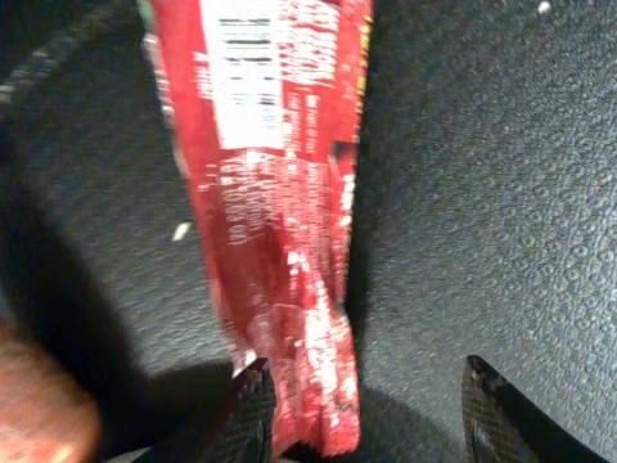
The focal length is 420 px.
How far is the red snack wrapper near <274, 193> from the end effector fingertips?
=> 4.9 centimeters, roughly.
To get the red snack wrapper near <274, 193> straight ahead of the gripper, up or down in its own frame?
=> It's up.
